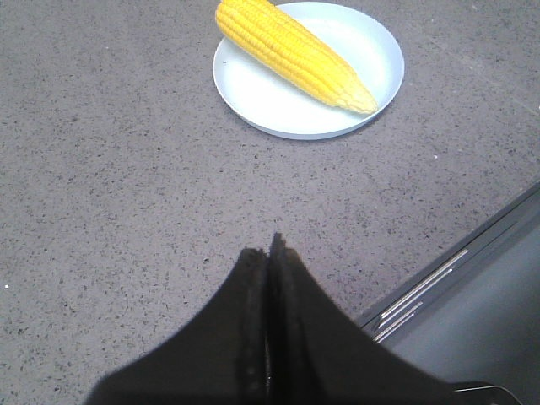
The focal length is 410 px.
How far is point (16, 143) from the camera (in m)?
0.39
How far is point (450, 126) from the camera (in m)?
0.38
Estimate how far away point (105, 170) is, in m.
0.37
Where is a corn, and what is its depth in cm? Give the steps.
Position in the image: (272, 37)
Edge pixels: (283, 78), (313, 35)
Apparent size = sqrt((313 - 283)^2 + (78 - 35)^2) = 52 px
Physical size ≈ 4.6 cm
Distance = focal length * physical size / apparent size = 410 * 4.6 / 52 = 36.3 cm
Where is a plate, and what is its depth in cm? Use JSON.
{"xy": [265, 100], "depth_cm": 39.6}
